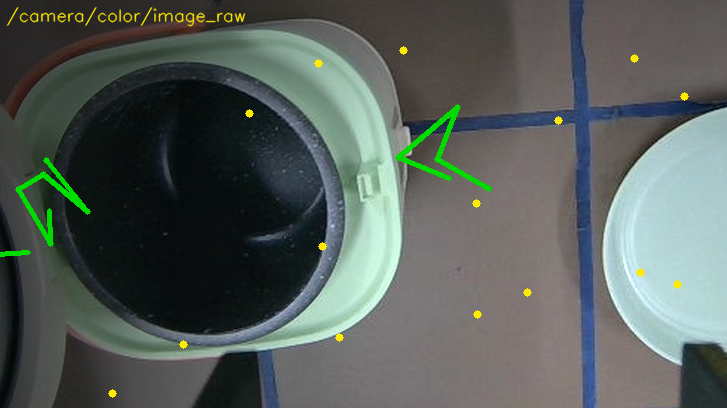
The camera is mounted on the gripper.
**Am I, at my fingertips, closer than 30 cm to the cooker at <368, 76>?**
yes

